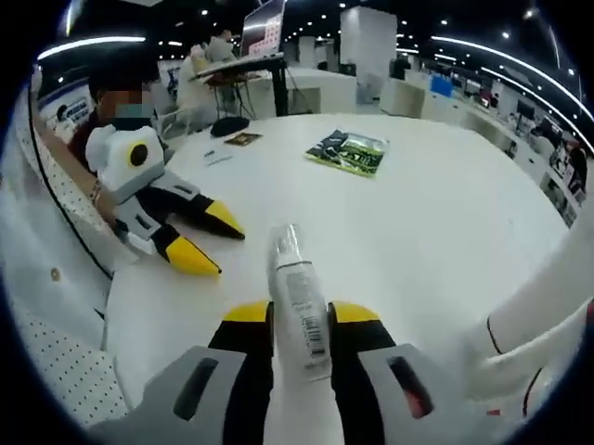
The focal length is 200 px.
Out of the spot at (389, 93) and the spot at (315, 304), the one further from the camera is the spot at (389, 93).
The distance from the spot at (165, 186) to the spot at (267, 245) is 5.3 inches.
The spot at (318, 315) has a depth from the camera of 4.8 inches.
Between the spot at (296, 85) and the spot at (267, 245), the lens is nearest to the spot at (267, 245).
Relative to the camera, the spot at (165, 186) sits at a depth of 7.1 inches.
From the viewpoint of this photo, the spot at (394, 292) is 6.3 inches away.
